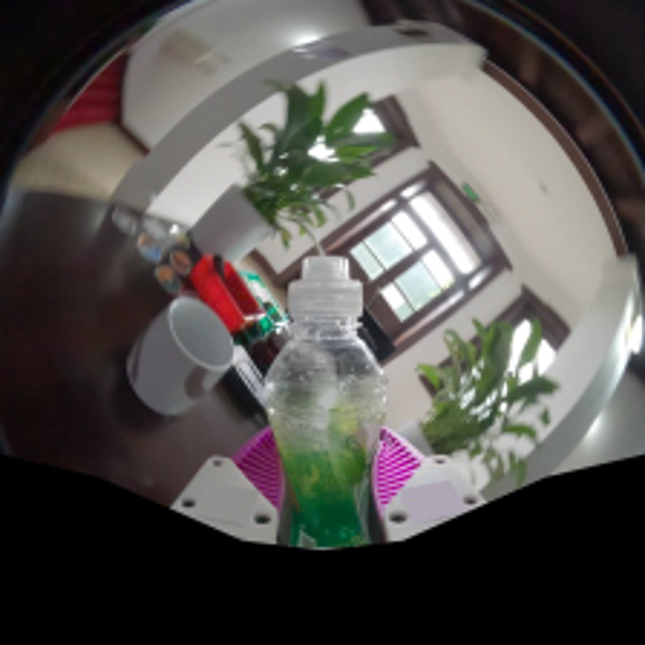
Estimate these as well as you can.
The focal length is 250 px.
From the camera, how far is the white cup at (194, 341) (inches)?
9.8 inches
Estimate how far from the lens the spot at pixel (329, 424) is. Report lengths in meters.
0.085 meters
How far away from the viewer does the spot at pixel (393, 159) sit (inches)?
110.0 inches
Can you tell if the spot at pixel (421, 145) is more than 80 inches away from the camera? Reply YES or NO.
YES
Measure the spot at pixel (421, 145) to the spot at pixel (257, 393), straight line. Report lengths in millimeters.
3704 millimeters
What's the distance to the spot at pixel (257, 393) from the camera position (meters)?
0.351 meters
